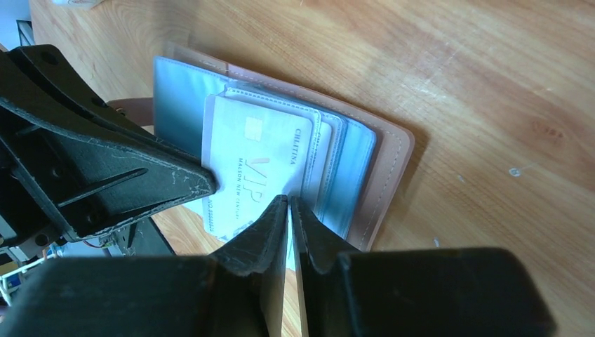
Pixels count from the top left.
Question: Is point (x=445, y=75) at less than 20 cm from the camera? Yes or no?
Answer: yes

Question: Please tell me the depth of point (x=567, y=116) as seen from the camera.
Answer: about 8.7 cm

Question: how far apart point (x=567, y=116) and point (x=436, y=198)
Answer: about 4.7 cm

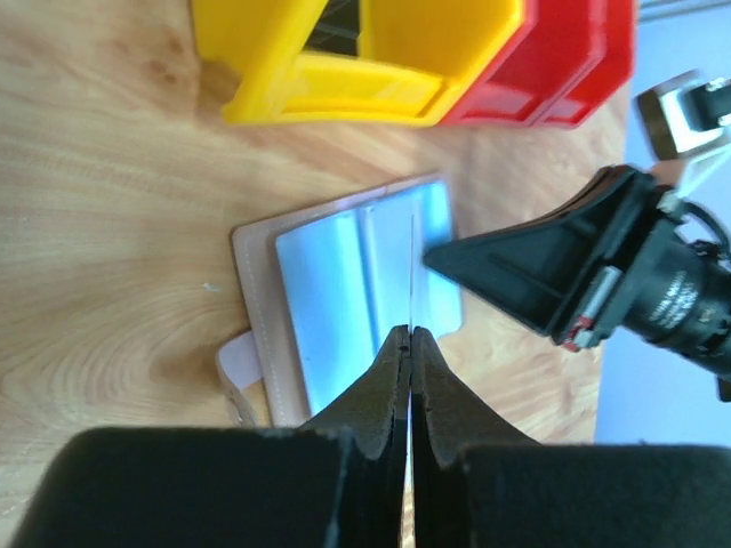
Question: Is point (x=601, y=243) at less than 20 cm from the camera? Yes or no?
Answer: no

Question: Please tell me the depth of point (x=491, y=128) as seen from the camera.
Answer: about 36.2 cm

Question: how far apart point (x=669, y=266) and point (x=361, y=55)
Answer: about 18.7 cm

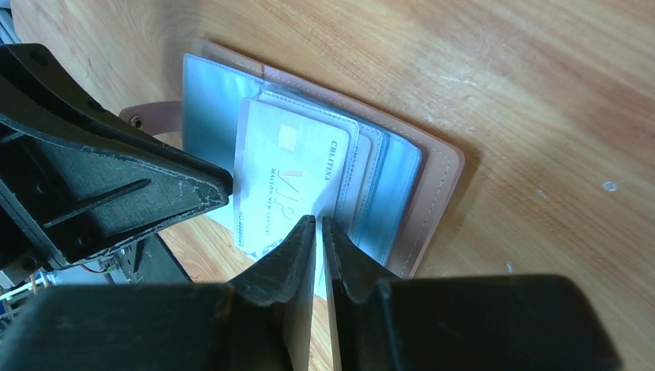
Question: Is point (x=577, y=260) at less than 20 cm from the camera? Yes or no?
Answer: yes

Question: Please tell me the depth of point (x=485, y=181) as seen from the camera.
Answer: about 11.5 cm

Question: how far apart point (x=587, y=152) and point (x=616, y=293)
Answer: about 4.4 cm

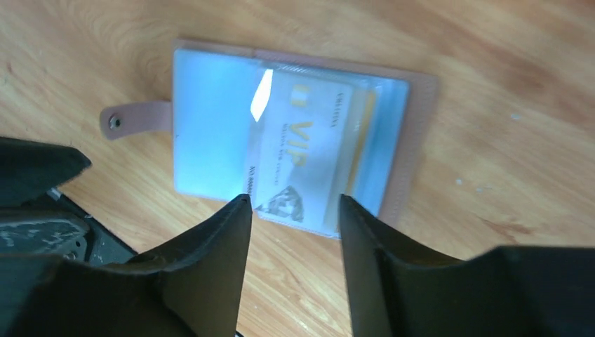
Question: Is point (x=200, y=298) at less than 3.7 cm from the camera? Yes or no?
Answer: no

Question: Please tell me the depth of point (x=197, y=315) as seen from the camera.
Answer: about 7.0 cm

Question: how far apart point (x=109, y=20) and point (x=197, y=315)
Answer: about 22.0 cm

